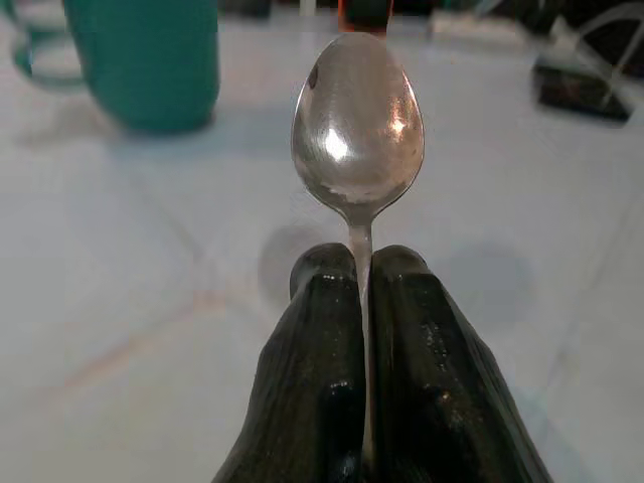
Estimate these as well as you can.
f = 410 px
Estimate depth: the metal spoon @ x=356, y=120. Answer in meters.
Approximately 0.121 m
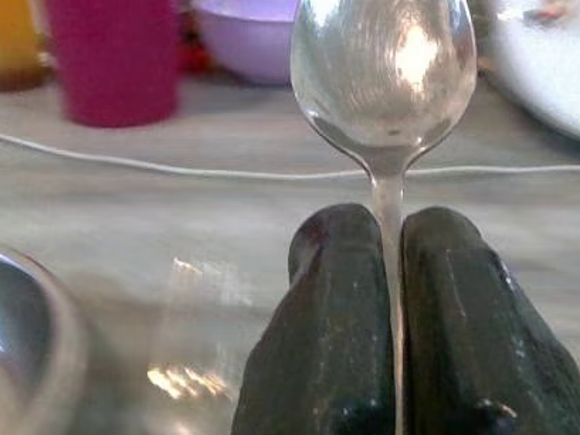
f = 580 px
Estimate depth: the spoon @ x=386, y=34. Answer in meters.
Approximately 0.122 m
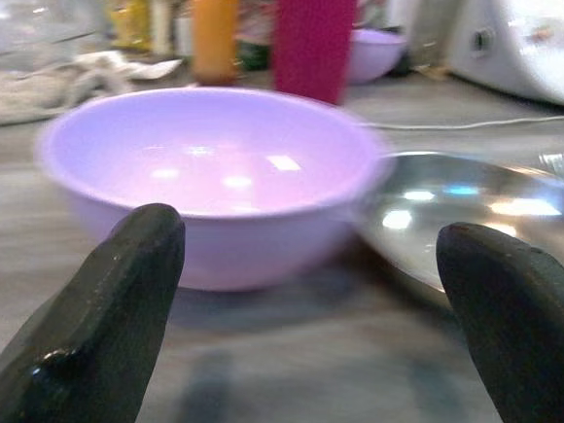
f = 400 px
Estimate depth: the lilac bowl @ x=209, y=172. Answer in meters.
Approximately 0.228 m
